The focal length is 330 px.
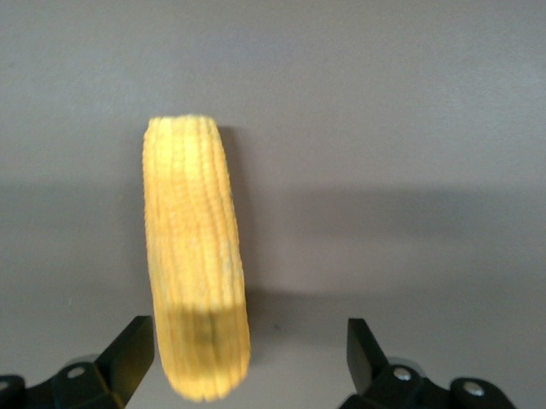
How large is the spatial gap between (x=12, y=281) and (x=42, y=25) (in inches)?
6.27

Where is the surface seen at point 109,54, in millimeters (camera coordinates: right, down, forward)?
(-95, -87, 188)

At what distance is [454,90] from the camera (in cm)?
18.9

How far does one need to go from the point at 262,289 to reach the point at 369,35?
16.4cm

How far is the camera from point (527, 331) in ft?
0.704

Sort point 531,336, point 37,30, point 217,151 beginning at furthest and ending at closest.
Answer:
1. point 531,336
2. point 37,30
3. point 217,151

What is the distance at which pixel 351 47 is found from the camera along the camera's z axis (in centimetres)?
18.5

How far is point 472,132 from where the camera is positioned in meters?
0.193

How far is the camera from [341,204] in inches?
7.93

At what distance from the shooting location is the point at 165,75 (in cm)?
19.0

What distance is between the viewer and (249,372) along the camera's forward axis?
223 millimetres

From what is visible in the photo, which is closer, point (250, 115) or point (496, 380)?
point (250, 115)

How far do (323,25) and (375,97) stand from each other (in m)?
0.050

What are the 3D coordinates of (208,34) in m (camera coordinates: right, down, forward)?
(-0.038, -0.097, 0.185)

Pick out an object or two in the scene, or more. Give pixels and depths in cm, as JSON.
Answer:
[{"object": "cob", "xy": [194, 256], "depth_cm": 16.0}]

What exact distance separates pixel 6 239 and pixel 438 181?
27.3 centimetres

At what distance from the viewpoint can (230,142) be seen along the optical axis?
19.6 centimetres

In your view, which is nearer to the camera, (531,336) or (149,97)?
(149,97)
